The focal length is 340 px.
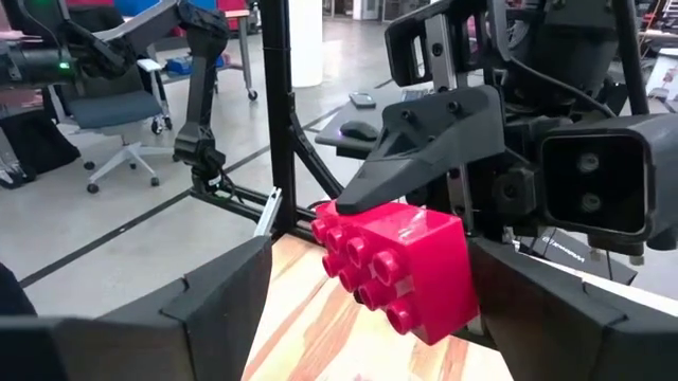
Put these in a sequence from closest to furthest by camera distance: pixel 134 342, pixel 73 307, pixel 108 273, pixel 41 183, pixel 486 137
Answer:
1. pixel 134 342
2. pixel 486 137
3. pixel 73 307
4. pixel 108 273
5. pixel 41 183

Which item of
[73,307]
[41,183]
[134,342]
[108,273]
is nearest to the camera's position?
[134,342]

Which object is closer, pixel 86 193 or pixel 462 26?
pixel 462 26

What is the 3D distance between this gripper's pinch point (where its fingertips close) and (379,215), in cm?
1.8

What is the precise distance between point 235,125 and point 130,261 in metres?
1.982

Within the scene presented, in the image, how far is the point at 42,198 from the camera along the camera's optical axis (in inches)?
92.67

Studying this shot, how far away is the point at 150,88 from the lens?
2.501 m

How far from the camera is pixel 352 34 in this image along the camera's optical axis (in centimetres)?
563.1

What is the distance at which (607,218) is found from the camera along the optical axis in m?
0.150

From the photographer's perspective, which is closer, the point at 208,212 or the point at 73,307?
the point at 73,307

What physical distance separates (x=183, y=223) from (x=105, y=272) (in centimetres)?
49.4

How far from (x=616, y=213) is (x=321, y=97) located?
4.065 meters

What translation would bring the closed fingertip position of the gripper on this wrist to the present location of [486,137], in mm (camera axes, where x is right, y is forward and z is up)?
(53, 40, 43)

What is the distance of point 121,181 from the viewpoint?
101.13 inches

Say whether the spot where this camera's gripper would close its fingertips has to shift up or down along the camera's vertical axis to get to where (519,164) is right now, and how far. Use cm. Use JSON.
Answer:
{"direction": "up", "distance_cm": 3.2}

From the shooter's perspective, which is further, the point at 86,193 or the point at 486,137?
the point at 86,193

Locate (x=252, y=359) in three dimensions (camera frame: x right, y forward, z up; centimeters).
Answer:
(-12.4, 48.8, -23.6)

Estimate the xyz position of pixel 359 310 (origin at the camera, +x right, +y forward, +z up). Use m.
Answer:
(0.032, 0.566, -0.193)

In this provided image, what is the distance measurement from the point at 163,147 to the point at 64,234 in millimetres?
1051

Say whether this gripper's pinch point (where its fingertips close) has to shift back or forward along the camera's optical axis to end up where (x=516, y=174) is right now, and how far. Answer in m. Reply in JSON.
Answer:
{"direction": "forward", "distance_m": 0.055}

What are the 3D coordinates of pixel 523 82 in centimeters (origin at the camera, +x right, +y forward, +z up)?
(10.6, 19.8, 6.4)

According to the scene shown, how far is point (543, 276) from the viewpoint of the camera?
0.078 m

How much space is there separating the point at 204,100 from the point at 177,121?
9.984ft

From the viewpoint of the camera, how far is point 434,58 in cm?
16.9

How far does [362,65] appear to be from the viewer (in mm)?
5028

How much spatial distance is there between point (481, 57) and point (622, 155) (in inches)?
2.87

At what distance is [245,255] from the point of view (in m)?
0.089
